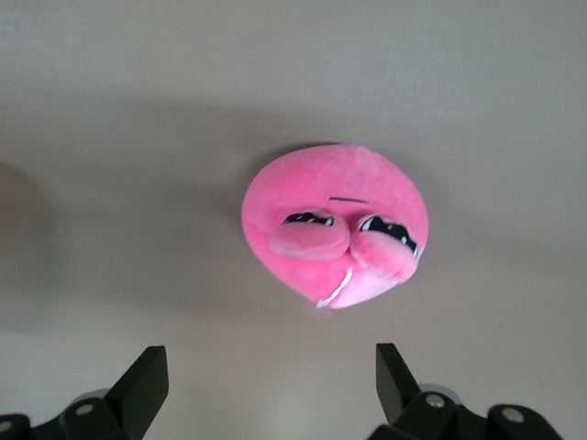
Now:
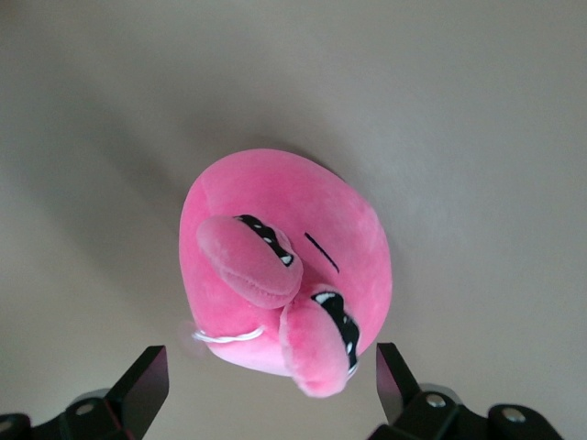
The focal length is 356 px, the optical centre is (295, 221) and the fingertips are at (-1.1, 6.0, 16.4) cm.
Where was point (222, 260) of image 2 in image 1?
[297, 249]
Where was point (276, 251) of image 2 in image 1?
[320, 222]
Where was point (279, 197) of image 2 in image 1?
[297, 190]
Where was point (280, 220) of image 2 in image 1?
[308, 203]
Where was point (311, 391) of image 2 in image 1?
[401, 279]
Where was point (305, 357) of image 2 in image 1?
[381, 263]
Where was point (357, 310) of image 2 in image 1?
[398, 215]
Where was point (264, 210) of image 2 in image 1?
[295, 205]
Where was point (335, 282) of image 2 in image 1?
[369, 211]
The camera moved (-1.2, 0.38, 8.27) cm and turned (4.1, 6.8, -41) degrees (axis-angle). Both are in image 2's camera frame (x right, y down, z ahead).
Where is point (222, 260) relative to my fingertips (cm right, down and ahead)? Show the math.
In image 1: (297, 249)
Lens distortion: small
Without the rotation = (297, 249) rotated by (-4.1, -6.8, 41) degrees = (230, 253)
Disparity in x = 230 - 222 = 8 px, too small to triangulate
Depth by eye: about 16.8 cm
Right of the camera = (x - centre x) * depth / focal length = (222 - 295) * 16.8 / 356 = -3.4 cm
Down from the camera = (y - centre y) * depth / focal length = (260 - 221) * 16.8 / 356 = 1.8 cm
From the fingertips = (right, down, depth) - fingertips = (-3.4, 1.8, 16.8) - (-1.1, 6.0, 16.4) = (-2.3, -4.2, 0.4) cm
Would the fingertips close on that exact spot? no
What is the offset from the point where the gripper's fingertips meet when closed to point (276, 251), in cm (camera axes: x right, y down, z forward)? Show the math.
In image 1: (320, 222)
Lens distortion: small
Without the rotation = (320, 222) rotated by (-4.1, -6.8, 41) degrees = (266, 247)
Disparity in x = 266 - 276 = -10 px
Pixels from centre = 266 - 295 = -29 px
Depth = (focal length * move right - pixels from centre * move ahead) / disparity = (356 * (-1.2) - (-29) * 8.27) / (-10) = (-427.2 - (-239.83)) / (-10) = -187.37 / (-10) = 18.7 cm
Right of the camera = (x - centre x) * depth / focal length = (276 - 295) * 18.7 / 356 = -1.0 cm
Down from the camera = (y - centre y) * depth / focal length = (251 - 221) * 18.7 / 356 = 1.6 cm
From the fingertips = (right, down, depth) - fingertips = (-1.0, 1.6, 18.7) - (-1.1, 6.0, 16.4) = (0.1, -4.4, 2.3) cm
Would the fingertips close on that exact spot? no
